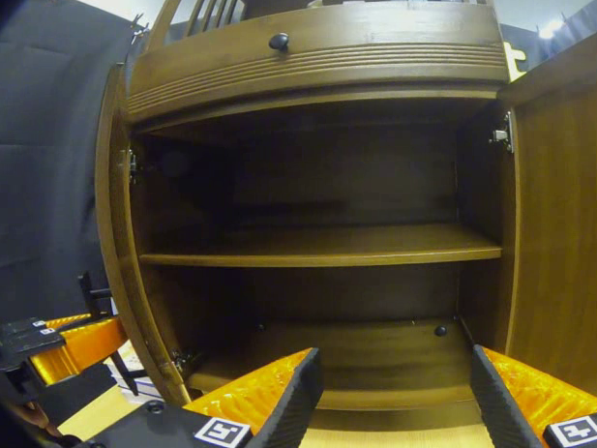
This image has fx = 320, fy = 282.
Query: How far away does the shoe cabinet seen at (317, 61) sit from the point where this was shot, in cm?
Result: It's roughly 33 centimeters from the lens.
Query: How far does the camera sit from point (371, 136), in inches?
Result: It's roughly 26 inches from the lens.
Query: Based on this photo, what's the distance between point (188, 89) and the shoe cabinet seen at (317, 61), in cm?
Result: My estimate is 19 centimeters.
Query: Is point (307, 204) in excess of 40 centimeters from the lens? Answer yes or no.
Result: yes
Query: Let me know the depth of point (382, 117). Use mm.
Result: Somewhere near 507 millimeters.
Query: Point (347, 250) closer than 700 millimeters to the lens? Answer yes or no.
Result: yes
